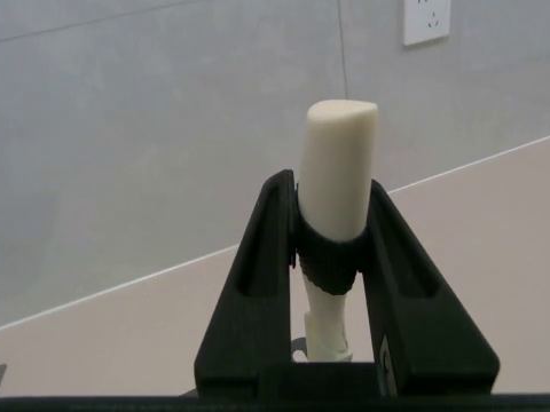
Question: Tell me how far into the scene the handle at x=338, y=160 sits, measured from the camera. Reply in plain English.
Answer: Roughly 0.087m.

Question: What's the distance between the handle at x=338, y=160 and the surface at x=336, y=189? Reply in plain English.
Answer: Around 0.007m.

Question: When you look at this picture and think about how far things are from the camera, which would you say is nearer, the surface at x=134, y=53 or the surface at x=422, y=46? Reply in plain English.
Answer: The surface at x=134, y=53 is in front.

